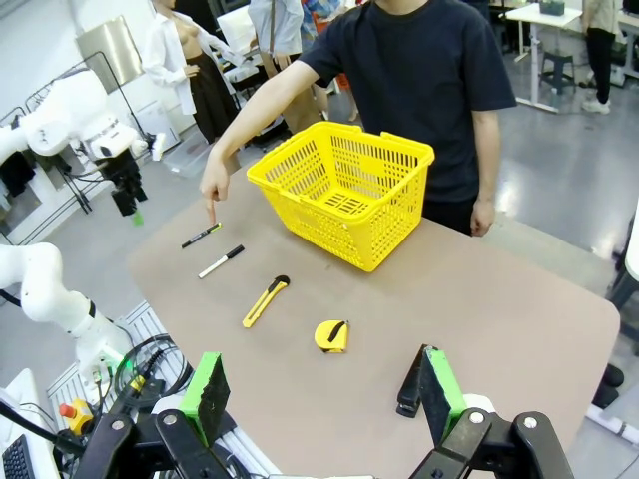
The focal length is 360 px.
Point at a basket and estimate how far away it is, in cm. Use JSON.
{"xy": [344, 187], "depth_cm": 95.4}
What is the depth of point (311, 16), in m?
2.158
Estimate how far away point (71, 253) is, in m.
2.976
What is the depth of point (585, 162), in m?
2.084
